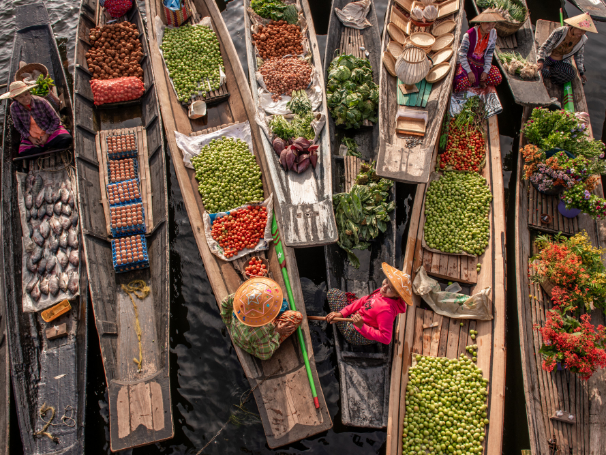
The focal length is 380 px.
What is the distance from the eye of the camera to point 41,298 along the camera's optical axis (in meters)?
5.37

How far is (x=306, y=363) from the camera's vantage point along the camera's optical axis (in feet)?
16.1

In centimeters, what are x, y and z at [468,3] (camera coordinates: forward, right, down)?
(1129, 497, -673)

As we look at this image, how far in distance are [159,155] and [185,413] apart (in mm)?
4244

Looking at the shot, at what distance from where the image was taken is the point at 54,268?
5687mm

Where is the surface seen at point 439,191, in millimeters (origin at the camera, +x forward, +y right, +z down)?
(6357, 2305, -611)

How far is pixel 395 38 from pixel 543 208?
4.17m

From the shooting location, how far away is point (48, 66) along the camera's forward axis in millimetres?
7585

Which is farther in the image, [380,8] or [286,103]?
[380,8]

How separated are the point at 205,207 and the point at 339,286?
2507 mm

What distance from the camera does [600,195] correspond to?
6.54 metres

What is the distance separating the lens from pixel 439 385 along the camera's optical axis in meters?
4.94

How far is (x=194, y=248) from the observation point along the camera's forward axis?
23.7 feet

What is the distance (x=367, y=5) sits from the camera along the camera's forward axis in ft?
27.1

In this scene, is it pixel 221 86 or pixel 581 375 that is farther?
pixel 221 86

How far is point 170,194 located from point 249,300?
4.35 meters

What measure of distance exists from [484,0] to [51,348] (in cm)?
1189

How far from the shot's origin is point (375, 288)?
575 cm

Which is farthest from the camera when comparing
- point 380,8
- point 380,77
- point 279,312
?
point 380,8

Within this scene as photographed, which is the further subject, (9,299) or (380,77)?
(380,77)

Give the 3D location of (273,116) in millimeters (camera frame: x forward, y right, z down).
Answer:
(6408, -509, -1879)

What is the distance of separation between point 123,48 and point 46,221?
161 inches

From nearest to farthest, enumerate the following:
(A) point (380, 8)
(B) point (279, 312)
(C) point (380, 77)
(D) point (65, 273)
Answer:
(B) point (279, 312) < (D) point (65, 273) < (C) point (380, 77) < (A) point (380, 8)
